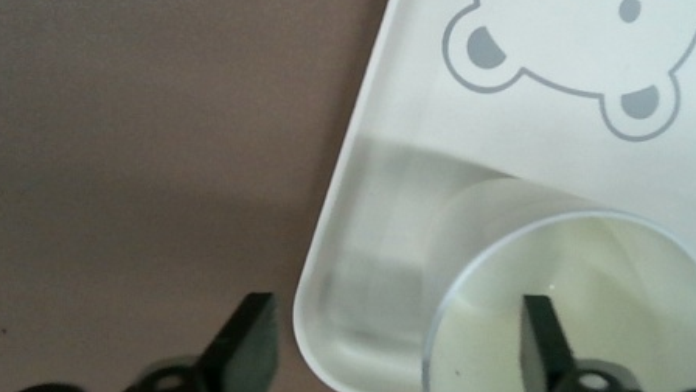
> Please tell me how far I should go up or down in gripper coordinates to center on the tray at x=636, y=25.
0.089 meters up
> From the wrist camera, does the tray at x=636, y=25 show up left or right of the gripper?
right
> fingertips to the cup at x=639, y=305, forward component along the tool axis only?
roughly 0.023 meters
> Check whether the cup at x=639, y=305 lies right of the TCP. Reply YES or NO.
YES
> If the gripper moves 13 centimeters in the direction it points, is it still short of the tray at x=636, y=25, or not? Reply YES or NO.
NO
